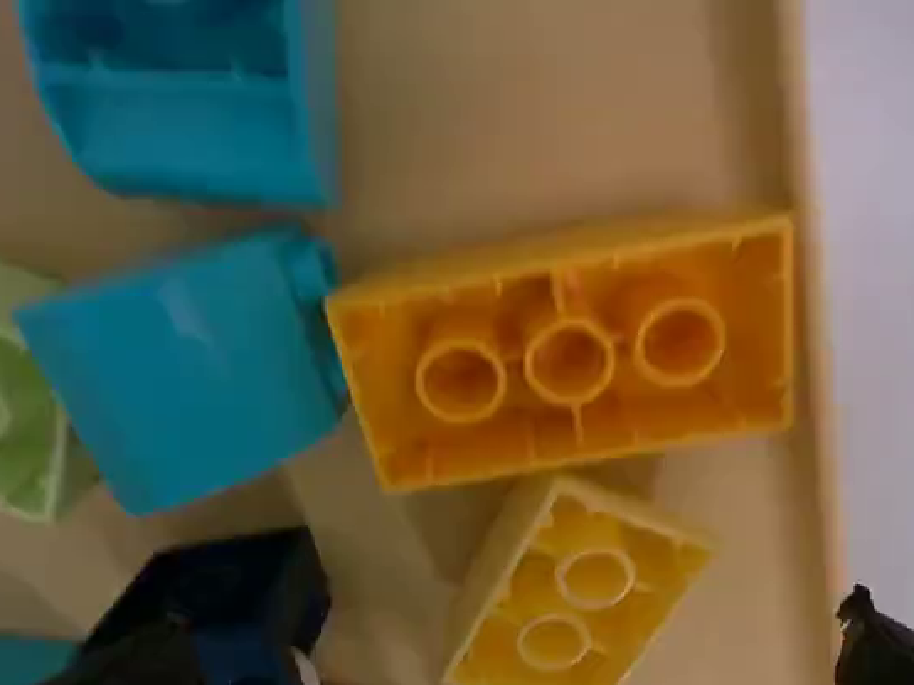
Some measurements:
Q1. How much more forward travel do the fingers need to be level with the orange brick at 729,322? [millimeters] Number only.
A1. 26

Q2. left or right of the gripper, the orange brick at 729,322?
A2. right

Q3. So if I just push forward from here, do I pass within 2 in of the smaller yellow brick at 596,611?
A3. yep

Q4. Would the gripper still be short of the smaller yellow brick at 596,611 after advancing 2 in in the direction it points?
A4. nope

